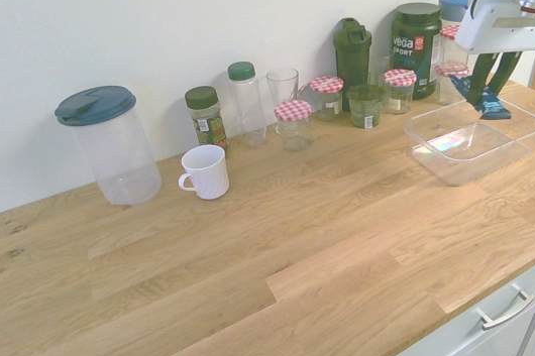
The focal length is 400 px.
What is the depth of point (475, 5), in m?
0.542
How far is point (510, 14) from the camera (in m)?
0.562
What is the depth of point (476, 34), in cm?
55.5
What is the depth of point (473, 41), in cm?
56.1
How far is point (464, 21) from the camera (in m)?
0.564
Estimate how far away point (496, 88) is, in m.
0.669
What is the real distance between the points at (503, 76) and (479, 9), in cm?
15.1
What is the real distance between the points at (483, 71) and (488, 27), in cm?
8.9
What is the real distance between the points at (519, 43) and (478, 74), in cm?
7.0
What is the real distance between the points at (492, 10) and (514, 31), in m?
0.072
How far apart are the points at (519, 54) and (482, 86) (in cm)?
7.5
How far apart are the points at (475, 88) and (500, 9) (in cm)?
14.1
